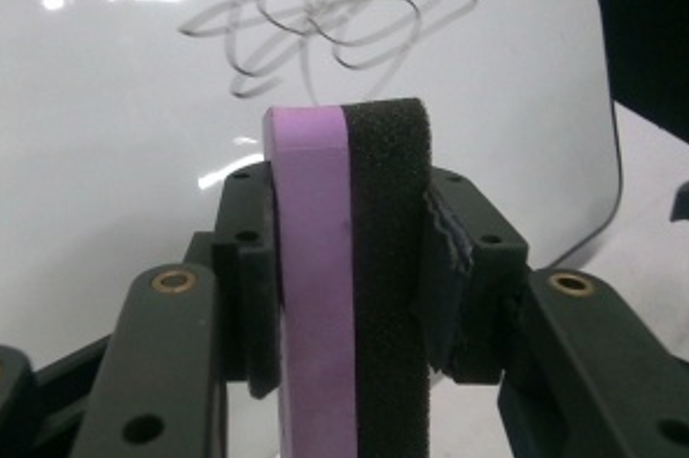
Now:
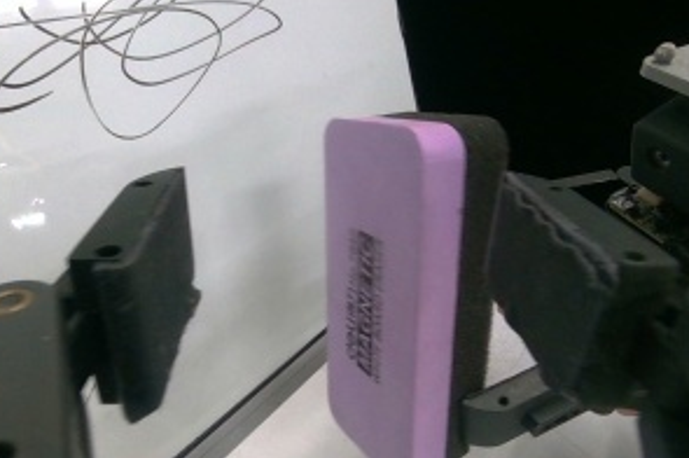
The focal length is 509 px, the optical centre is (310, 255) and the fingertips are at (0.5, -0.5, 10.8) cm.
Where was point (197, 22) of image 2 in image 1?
[400, 6]
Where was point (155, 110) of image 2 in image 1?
[360, 92]
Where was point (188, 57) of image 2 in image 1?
[389, 40]
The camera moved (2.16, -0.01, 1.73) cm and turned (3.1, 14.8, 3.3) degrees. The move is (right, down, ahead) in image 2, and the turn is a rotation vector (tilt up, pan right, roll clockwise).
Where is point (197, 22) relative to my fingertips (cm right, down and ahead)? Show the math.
In image 1: (400, 6)
Lens distortion: small
Corrected for the turn = (400, 6) rotated by (-3.1, -14.8, -3.3) degrees = (254, 40)
Parallax in x = 254 - 197 = 57 px
Pixels from centre = 254 - 310 = -56 px
Depth = (focal length * move right - pixels from centre * move ahead) / parallax = (509 * 2.16 - (-56) * 1.73) / 57 = (1099.44 - (-96.88)) / 57 = 1196.32 / 57 = 21.0 cm
Right of the camera = (x - centre x) * depth / focal length = (197 - 310) * 21.0 / 509 = -4.7 cm
Down from the camera = (y - centre y) * depth / focal length = (22 - 255) * 21.0 / 509 = -9.6 cm
From the fingertips = (right, down, depth) - fingertips = (-4.7, -9.6, 21.0) - (0.5, -0.5, 10.8) = (-5.2, -9.1, 10.2) cm
Between the fingers? no
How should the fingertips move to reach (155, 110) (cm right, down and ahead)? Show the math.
In image 1: (360, 92)
Lens distortion: small
Corrected for the turn = (360, 92) rotated by (-3.1, -14.8, -3.3) degrees = (219, 122)
Parallax in x = 219 - 155 = 64 px
Pixels from centre = 219 - 310 = -91 px
Depth = (focal length * move right - pixels from centre * move ahead) / parallax = (509 * 2.16 - (-91) * 1.73) / 64 = (1099.44 - (-157.43)) / 64 = 1256.87 / 64 = 19.6 cm
Right of the camera = (x - centre x) * depth / focal length = (155 - 310) * 19.6 / 509 = -6.0 cm
Down from the camera = (y - centre y) * depth / focal length = (110 - 255) * 19.6 / 509 = -5.6 cm
From the fingertips = (right, down, depth) - fingertips = (-6.0, -5.6, 19.6) - (0.5, -0.5, 10.8) = (-6.5, -5.1, 8.8) cm
Between the fingers? no
